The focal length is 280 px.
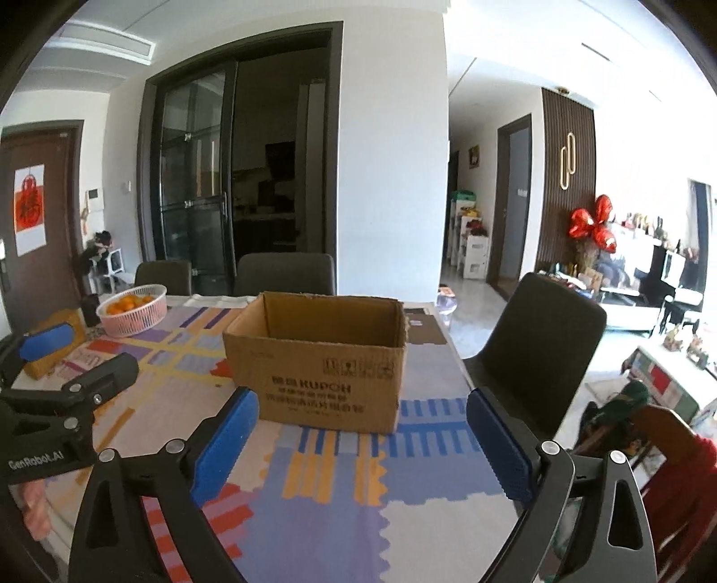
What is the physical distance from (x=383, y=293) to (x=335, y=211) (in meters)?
0.558

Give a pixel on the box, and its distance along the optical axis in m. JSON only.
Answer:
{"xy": [316, 359], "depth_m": 0.319}

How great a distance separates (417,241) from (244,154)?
3193 millimetres

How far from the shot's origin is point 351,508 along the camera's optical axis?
0.260 meters

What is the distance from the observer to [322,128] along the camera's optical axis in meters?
1.413

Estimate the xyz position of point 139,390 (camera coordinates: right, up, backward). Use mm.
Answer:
(-440, -161, -396)

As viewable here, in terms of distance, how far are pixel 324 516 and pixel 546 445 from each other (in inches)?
11.15

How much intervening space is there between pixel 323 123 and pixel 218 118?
2.511 feet

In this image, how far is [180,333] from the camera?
2.002ft

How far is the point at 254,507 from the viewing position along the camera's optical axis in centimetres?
24.5

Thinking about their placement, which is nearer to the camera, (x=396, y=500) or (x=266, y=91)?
(x=396, y=500)

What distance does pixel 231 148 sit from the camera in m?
1.442

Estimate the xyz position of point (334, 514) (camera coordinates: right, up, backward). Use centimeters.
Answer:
(-3.2, -23.4, -25.1)

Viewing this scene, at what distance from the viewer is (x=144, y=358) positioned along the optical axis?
1.628 feet

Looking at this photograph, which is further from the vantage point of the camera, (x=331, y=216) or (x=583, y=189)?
(x=583, y=189)

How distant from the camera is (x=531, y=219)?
88.96 inches

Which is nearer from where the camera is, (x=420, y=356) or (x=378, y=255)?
(x=420, y=356)

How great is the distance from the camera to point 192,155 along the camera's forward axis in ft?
4.769
